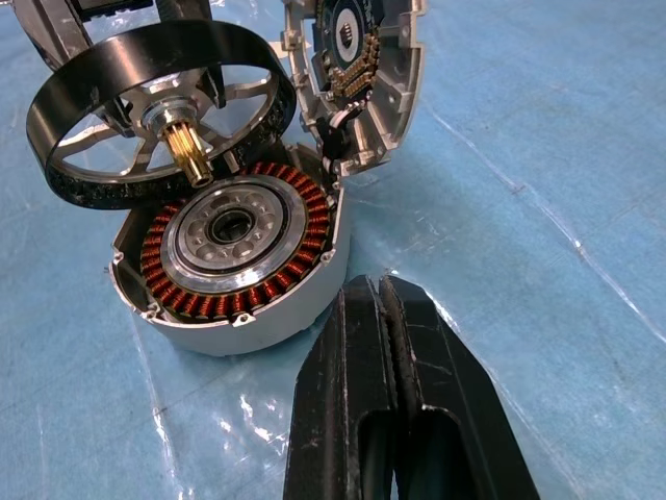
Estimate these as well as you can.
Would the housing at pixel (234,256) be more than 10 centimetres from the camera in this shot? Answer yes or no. Yes
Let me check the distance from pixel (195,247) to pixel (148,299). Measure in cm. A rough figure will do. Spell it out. Three centimetres
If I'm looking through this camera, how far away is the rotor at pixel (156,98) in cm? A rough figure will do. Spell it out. Thirteen centimetres
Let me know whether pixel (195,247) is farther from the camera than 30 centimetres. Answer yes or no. No
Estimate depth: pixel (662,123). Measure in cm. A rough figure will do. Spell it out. Eighteen centimetres
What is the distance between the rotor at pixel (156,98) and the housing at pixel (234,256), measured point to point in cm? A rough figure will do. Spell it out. Six centimetres
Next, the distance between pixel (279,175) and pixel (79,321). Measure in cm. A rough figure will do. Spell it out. Eleven centimetres
